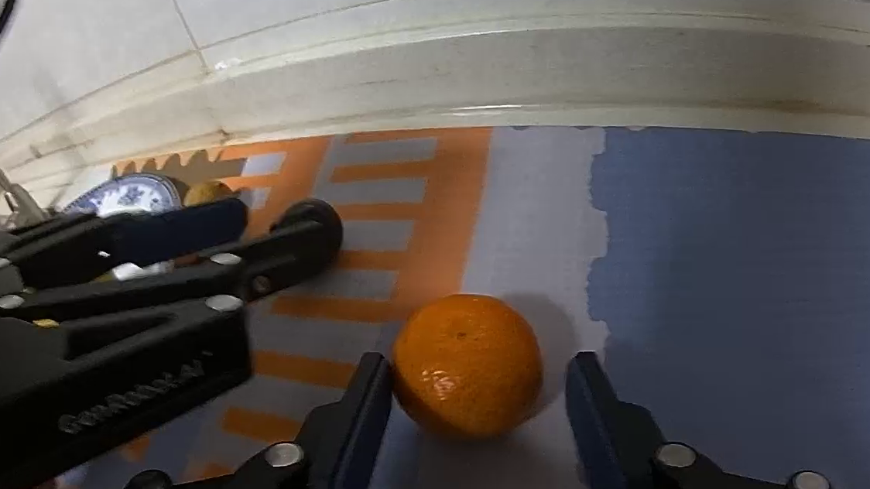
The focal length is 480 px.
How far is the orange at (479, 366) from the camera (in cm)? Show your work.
Actual size ≈ 3.6 cm
Endpoints: (395, 366), (541, 366)
Size in pixels = 541 - 395 = 146 px
Distance = focal length × actual size / size in pixels = 480 × 3.6 / 146 = 11.8 cm
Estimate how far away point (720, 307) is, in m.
0.141
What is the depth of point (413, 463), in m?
0.126
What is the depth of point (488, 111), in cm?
23.7
